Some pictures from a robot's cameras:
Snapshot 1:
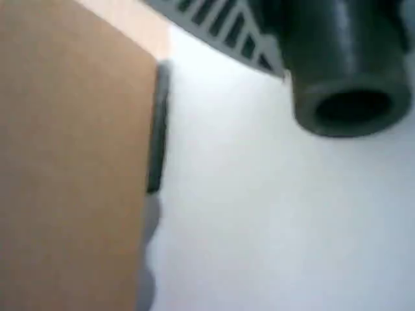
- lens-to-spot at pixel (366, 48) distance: 6.7 centimeters
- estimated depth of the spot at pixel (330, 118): 8.4 centimeters
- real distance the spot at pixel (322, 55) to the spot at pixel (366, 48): 0.9 centimeters
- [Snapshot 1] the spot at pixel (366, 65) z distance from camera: 6.6 centimeters
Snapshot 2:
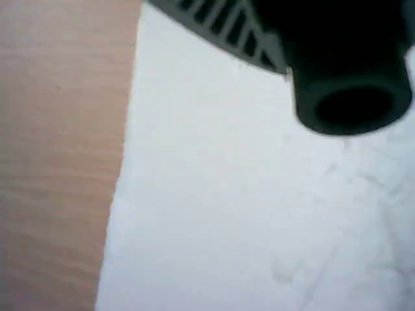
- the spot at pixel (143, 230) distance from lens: 23.0 centimeters
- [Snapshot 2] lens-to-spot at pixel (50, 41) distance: 21.1 centimeters
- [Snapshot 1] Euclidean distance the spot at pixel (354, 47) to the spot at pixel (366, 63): 0.5 centimeters
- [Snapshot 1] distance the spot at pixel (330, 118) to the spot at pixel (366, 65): 2.0 centimeters
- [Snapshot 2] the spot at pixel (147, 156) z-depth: 22.2 centimeters
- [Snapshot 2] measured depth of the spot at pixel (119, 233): 23.0 centimeters
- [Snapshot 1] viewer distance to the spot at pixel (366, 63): 6.6 centimeters
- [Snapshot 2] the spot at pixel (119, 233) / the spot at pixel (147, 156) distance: 6.5 centimeters
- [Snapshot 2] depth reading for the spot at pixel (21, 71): 21.2 centimeters
